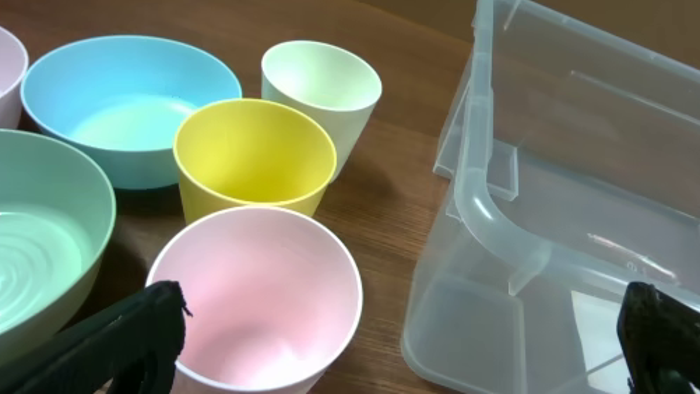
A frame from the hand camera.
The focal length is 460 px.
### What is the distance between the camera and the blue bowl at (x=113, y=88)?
About 31.5 cm.

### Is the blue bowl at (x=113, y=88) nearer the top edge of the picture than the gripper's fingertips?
Yes.

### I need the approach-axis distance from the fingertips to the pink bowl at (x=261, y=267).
About 8.9 cm.

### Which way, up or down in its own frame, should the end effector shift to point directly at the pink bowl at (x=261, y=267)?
Down.

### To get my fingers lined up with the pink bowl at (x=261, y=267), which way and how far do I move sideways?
Left by 6.4 cm.

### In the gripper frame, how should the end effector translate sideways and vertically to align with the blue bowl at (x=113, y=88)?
Left by 20.3 cm; down by 3.2 cm.

